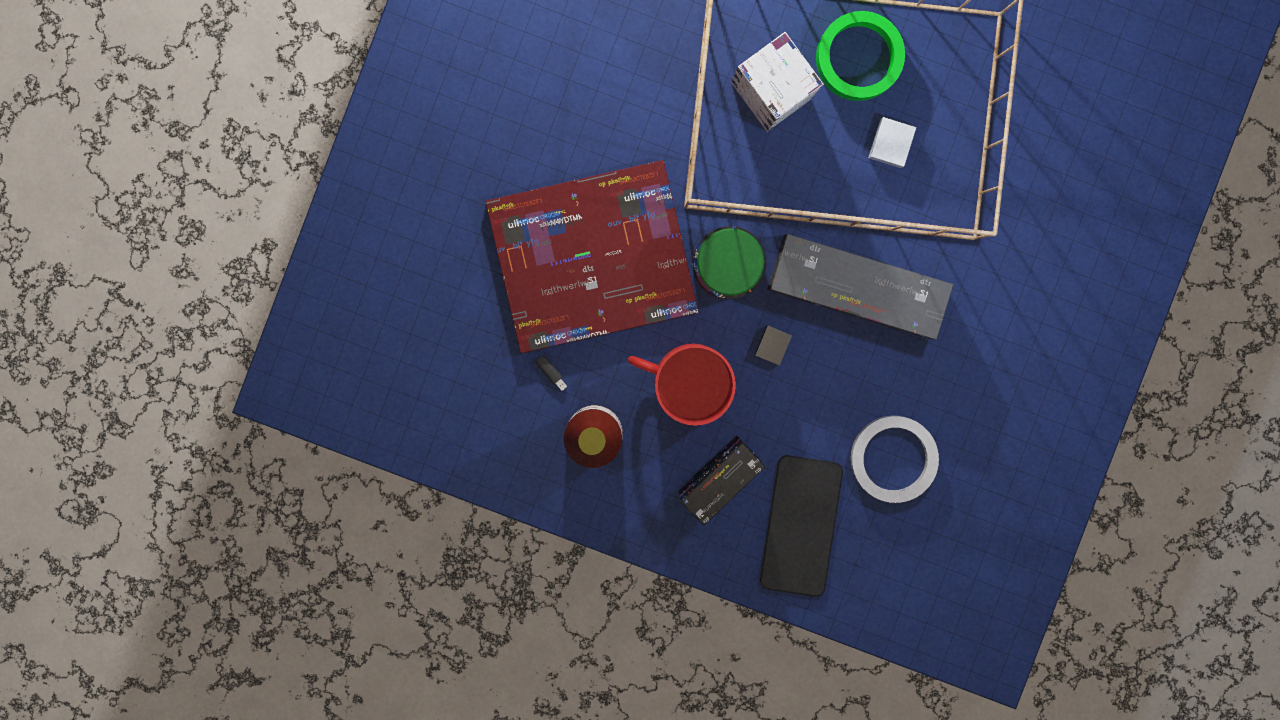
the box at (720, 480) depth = 2.78 m.
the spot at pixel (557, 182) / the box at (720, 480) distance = 0.43 m.
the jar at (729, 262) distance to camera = 2.83 m.
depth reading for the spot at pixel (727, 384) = 2.95 m.
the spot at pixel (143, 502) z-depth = 3.56 m.
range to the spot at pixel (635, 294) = 2.93 m.
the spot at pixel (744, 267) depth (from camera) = 2.83 m.
